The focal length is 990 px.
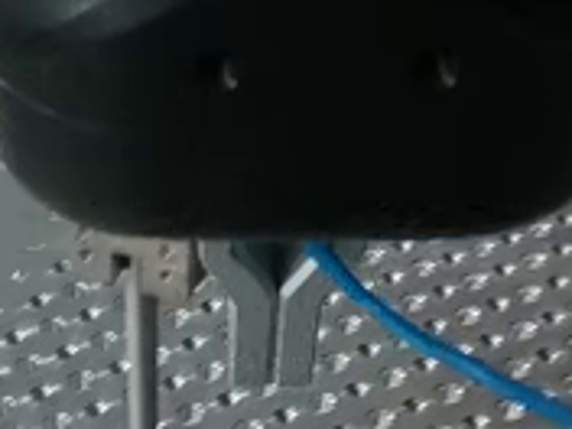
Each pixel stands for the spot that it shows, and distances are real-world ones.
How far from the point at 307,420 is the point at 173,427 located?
4.5cm

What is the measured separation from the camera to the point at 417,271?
1.288ft

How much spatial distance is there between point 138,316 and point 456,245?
0.20 meters

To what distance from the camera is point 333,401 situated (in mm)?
338

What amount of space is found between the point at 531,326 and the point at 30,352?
0.18 metres

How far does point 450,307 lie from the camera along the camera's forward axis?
37.6cm

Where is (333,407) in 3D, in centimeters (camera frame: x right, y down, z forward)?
(1.6, 6.6, 33.7)

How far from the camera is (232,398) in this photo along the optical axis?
335 mm

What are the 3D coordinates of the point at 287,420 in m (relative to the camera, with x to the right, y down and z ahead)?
(0.001, 0.070, 0.332)

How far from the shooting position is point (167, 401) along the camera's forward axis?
0.33 m

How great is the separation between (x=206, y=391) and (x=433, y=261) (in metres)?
0.11

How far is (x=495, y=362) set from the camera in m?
0.36

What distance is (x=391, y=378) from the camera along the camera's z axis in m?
0.35

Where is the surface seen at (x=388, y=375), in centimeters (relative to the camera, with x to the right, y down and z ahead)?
(3.6, 5.7, 35.0)

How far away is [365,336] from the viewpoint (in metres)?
0.36

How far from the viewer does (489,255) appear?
0.40 meters
